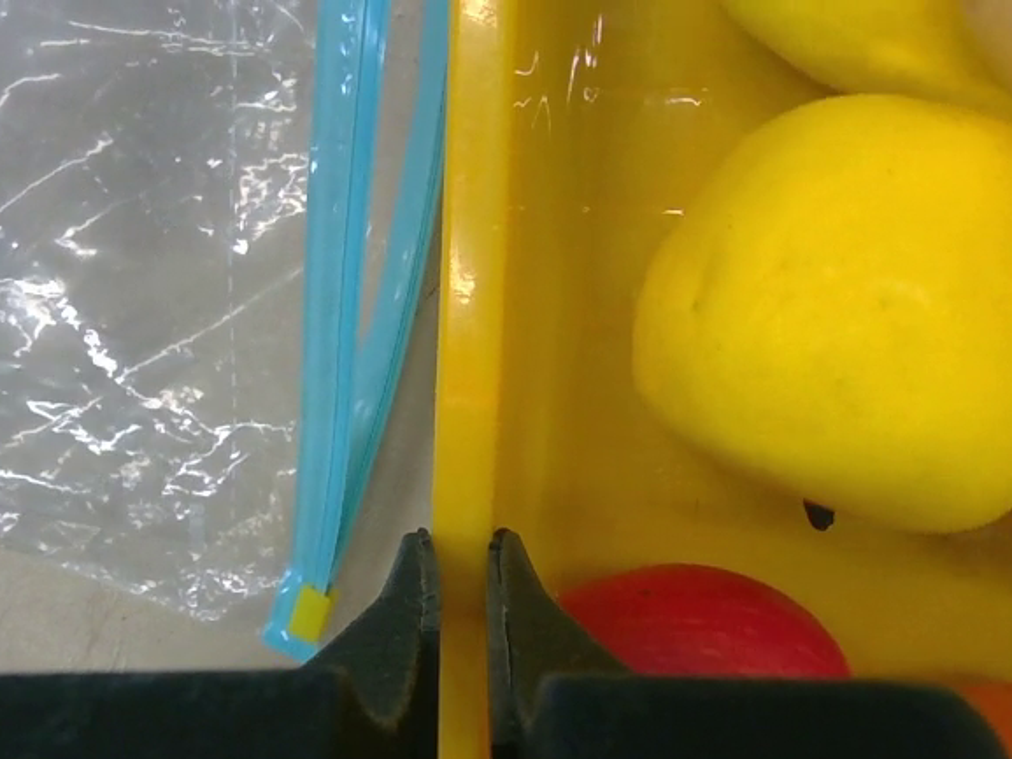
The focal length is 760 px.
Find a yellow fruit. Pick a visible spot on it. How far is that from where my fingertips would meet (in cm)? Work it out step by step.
Where the fingertips would meet: at (465, 566), depth ≈ 14.8 cm
Yellow fruit: at (877, 305), depth ≈ 11.5 cm
Ahead = object depth - fingertip depth = 11.5 - 14.8 = -3.3 cm
Right of the fingertips ≈ 6.3 cm
Down from the fingertips ≈ -4.5 cm
Straight-line distance = √(ahead² + right² + down²) = √((-3.3)² + 6.3² + (-4.5)²) = 8.4 cm
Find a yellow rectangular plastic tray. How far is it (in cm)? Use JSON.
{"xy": [607, 88], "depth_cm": 17.4}
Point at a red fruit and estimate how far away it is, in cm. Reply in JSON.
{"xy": [686, 621], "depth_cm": 14.8}
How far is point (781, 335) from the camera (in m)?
0.120
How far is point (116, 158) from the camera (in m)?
0.213
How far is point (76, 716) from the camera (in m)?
0.033
